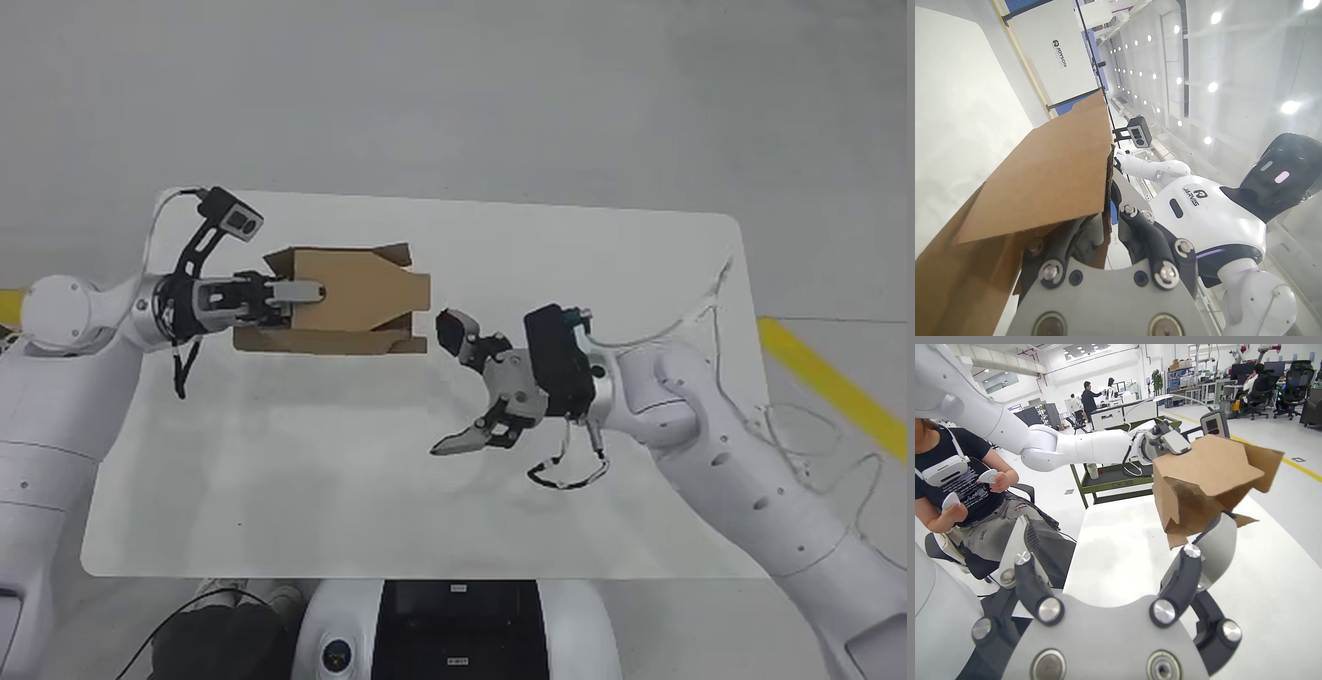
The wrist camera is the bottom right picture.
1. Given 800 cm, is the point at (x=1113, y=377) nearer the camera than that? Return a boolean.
True
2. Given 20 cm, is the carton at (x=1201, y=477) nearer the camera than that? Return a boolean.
True
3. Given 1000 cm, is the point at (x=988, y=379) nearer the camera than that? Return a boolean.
True
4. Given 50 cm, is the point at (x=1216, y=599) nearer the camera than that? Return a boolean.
True
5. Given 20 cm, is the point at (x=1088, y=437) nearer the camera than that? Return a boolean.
False
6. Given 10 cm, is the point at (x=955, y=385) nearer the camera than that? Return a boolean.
False
